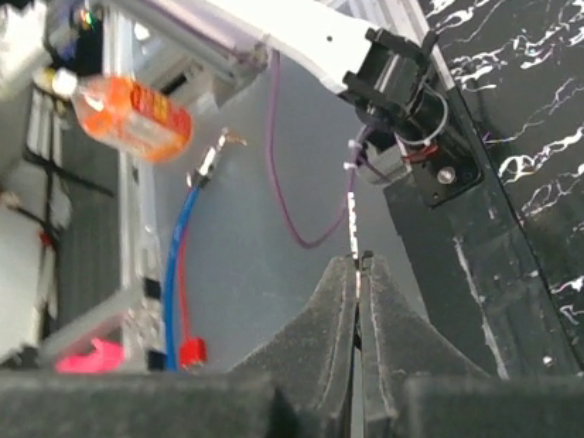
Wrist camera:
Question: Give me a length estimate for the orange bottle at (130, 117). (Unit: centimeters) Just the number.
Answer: 20.3

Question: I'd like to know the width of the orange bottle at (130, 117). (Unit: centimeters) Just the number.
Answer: 9.8

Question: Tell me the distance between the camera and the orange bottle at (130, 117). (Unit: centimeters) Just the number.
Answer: 86.3

